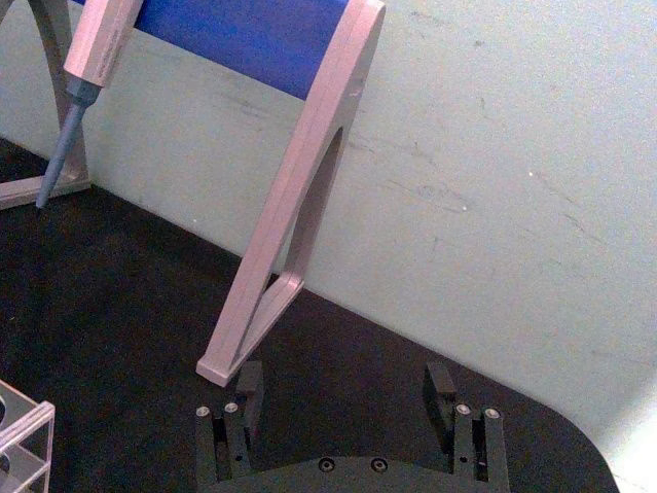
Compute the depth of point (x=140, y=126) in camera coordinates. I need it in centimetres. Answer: 44
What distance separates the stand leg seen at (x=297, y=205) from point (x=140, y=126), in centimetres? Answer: 28
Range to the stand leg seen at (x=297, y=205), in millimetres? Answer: 267
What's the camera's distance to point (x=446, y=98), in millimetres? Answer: 353
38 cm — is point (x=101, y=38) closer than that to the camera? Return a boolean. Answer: True
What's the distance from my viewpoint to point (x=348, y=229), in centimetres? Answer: 42
